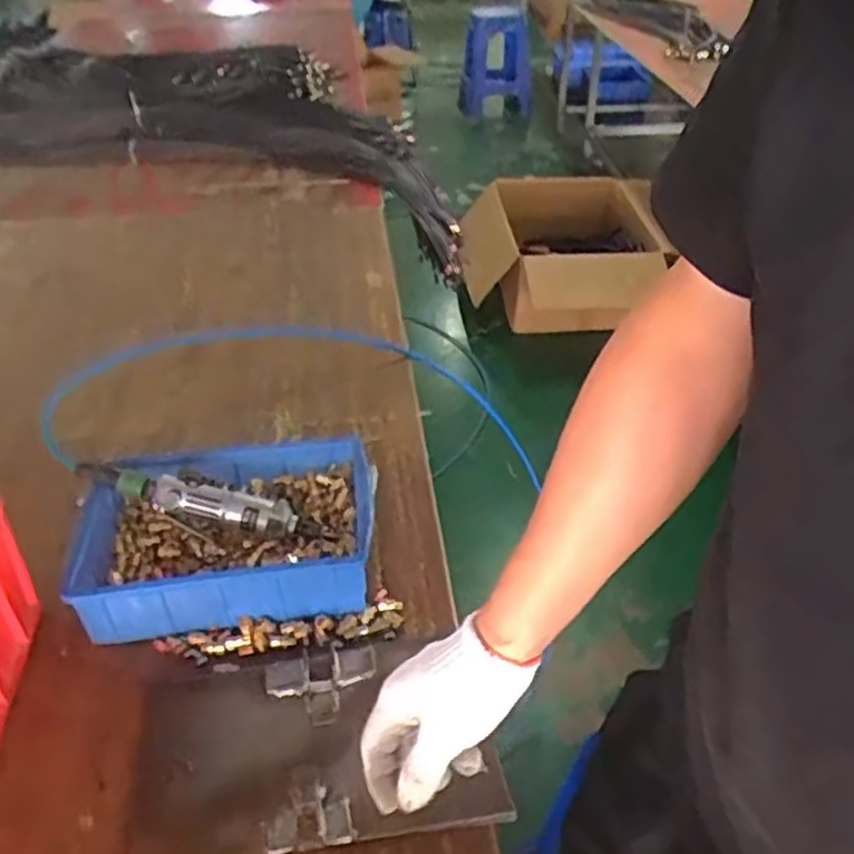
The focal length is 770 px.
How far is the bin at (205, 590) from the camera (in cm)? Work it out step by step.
Edge pixels: (66, 561), (374, 521)
Real span: about 33.3 cm
Apparent span = sqrt((374 - 66)^2 + (561 - 521)^2) = 311 px
Depth = focal length * real span / apparent span = 770 * 33.3 / 311 = 82.4 cm
